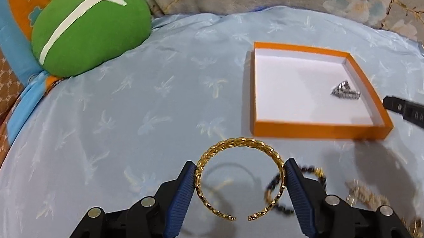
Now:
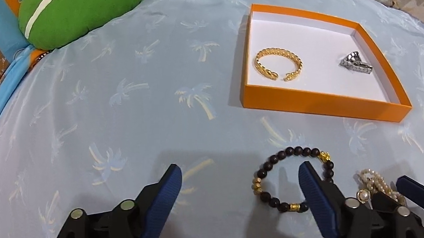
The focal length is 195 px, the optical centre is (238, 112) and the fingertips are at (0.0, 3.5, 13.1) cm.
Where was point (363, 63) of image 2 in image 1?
[352, 91]
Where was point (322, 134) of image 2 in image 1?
[316, 155]
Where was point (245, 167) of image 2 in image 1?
[258, 185]
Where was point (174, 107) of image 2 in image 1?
[196, 138]
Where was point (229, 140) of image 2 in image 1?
[244, 163]
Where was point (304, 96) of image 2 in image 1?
[302, 126]
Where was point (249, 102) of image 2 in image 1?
[258, 132]
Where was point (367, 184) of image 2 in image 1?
[354, 191]
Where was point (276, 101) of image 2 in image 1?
[280, 131]
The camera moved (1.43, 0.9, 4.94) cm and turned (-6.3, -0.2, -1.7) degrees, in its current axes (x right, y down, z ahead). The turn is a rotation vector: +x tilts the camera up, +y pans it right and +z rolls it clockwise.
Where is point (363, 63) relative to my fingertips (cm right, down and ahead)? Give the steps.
Same point in image 1: (352, 91)
Lens distortion: too large to triangulate
Depth ~ 24.0 cm
Right of the camera ~ 18.6 cm
Down from the camera ~ -7.3 cm
From the fingertips = (right, down, depth) - fingertips = (18.6, -7.3, 24.0) - (0.0, 3.5, 13.1) = (18.6, -10.8, 10.9) cm
Between the fingers? no
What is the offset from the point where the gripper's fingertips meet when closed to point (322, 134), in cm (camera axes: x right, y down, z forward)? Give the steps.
Same point in image 1: (316, 155)
Lens distortion: small
Corrected for the turn = (316, 155) rotated by (6.3, 0.2, 1.7) degrees = (314, 135)
Disparity in x = 314 - 322 = -8 px, too small to triangulate
Depth ~ 17.7 cm
Right of the camera ~ 8.1 cm
Down from the camera ~ 2.2 cm
From the fingertips = (right, down, depth) - fingertips = (8.1, 2.2, 17.7) - (0.0, 3.5, 13.1) = (8.1, -1.3, 4.6) cm
Between the fingers? no
